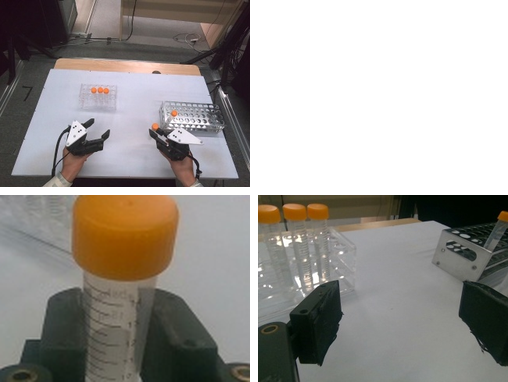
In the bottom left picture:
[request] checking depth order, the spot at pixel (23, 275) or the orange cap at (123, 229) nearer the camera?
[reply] The orange cap at (123, 229)
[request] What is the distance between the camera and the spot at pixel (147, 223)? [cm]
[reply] 6.5 centimeters
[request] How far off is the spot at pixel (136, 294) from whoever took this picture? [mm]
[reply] 72 millimeters
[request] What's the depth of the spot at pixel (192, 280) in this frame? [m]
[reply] 0.311 meters
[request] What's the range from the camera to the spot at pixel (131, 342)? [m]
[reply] 0.078 meters
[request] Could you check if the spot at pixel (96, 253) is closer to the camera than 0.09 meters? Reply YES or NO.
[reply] YES
